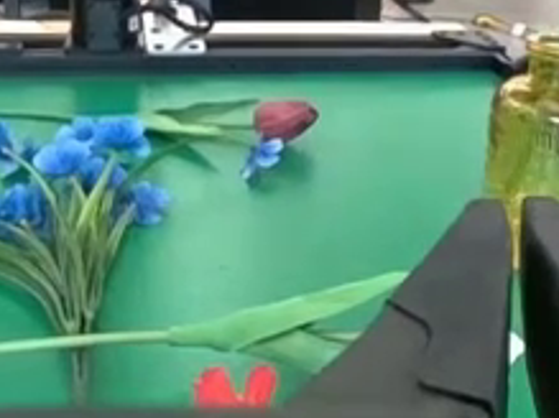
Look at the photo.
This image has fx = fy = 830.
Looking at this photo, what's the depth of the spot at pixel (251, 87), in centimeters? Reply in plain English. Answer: The estimated depth of the spot at pixel (251, 87) from the camera is 71.8 centimeters.
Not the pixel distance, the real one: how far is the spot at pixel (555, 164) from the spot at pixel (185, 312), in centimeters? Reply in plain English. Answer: The spot at pixel (555, 164) and the spot at pixel (185, 312) sit about 20.7 centimeters from each other.
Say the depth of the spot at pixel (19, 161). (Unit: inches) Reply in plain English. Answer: In camera coordinates, the spot at pixel (19, 161) has a depth of 19.6 inches.
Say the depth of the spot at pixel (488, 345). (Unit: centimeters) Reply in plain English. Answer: The distance between the lens and the spot at pixel (488, 345) is 6.8 centimeters.
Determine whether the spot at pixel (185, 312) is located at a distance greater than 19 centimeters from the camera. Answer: yes
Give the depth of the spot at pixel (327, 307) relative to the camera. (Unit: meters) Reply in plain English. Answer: The camera is separated from the spot at pixel (327, 307) by 0.369 meters.
